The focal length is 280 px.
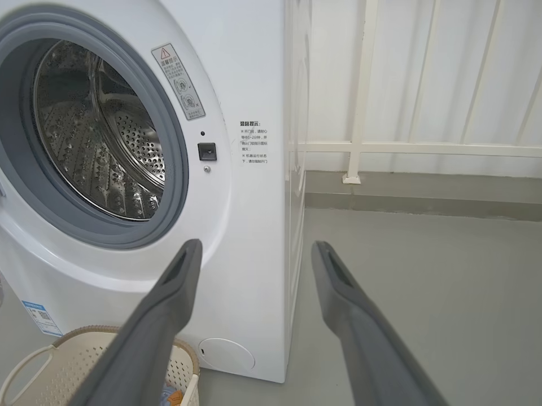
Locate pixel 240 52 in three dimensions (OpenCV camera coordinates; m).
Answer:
(-0.029, -0.143, 0.260)

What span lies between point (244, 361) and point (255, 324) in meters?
0.106

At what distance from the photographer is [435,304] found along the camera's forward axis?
2.259 ft

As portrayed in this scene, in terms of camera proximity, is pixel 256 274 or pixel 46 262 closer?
pixel 256 274

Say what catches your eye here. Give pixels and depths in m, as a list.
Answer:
- pale railing (452,149): 1.054 m

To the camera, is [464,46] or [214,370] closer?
[214,370]

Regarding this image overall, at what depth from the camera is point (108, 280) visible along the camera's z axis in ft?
1.544

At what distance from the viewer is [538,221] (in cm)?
100.5

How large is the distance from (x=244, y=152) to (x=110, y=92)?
49.4cm

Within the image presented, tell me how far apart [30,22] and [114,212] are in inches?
12.98

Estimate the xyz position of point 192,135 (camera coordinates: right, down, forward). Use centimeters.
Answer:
(-9.4, -8.2, 32.6)

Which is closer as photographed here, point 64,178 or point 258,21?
point 258,21

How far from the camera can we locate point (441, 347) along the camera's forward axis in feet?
1.927

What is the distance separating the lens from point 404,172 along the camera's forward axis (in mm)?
1216

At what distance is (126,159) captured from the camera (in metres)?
0.629

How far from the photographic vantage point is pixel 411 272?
2.590 ft

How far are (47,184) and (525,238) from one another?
1295 mm

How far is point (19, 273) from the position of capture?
1.628 ft
